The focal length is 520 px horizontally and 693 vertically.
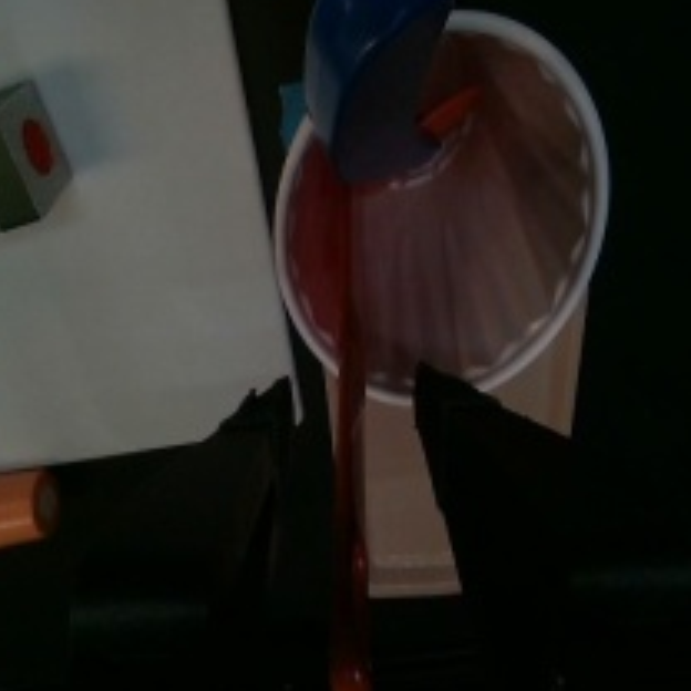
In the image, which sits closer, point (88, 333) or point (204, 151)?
point (204, 151)

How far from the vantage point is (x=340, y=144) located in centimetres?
11.1

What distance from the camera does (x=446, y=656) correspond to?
0.46 meters

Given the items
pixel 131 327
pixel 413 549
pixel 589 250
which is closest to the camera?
pixel 589 250

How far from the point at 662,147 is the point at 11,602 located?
49.7cm

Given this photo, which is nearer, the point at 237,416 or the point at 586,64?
the point at 237,416

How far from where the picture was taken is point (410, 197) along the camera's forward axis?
0.809ft

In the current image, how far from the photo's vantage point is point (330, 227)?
0.18 metres

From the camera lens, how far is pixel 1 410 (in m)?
0.30

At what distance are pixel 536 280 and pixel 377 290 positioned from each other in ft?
0.21

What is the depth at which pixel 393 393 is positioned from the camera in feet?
0.61

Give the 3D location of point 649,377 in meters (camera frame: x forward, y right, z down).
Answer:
(0.319, 0.184, 0.014)

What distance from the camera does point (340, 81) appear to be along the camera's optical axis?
90 millimetres

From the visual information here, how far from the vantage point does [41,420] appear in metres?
0.31

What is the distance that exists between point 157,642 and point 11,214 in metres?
0.20

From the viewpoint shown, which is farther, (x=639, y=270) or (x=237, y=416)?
(x=639, y=270)

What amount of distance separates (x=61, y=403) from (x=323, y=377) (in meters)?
0.16

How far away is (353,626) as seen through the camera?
4.10 inches

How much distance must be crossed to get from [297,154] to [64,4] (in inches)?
5.26

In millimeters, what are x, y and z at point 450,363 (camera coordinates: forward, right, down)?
(191, 38, 5)

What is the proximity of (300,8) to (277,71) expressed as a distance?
2.2 cm

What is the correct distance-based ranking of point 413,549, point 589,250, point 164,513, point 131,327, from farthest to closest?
1. point 413,549
2. point 131,327
3. point 589,250
4. point 164,513

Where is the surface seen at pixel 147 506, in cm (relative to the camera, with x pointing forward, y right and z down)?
(8.3, -3.2, 2.0)
